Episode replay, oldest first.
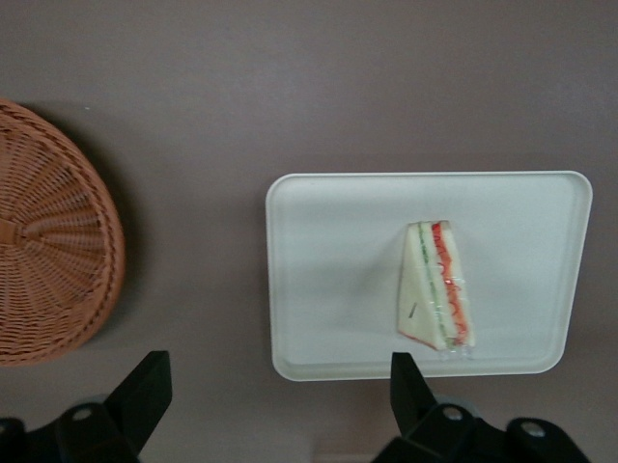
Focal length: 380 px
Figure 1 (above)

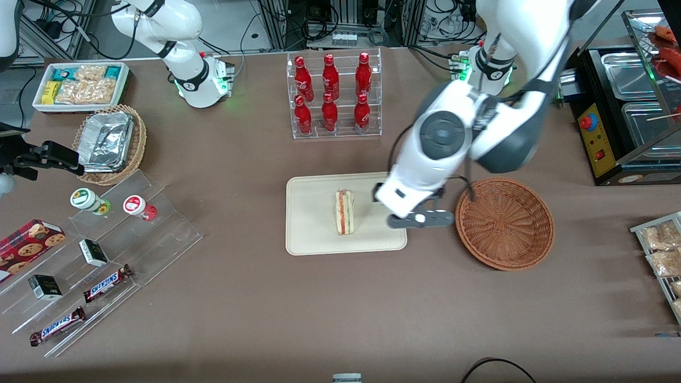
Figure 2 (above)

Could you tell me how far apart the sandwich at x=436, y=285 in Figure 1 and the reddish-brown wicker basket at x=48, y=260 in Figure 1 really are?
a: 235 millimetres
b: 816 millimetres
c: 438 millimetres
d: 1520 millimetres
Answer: c
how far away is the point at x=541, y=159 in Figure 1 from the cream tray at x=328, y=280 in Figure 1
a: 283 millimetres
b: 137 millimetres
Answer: a
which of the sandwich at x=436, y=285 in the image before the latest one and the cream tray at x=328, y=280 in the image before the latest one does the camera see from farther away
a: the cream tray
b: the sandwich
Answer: a
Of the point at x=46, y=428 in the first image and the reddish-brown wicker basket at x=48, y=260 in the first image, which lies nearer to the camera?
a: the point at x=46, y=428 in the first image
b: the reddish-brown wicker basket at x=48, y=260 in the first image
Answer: a
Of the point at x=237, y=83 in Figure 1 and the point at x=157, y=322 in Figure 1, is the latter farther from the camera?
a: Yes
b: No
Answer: a
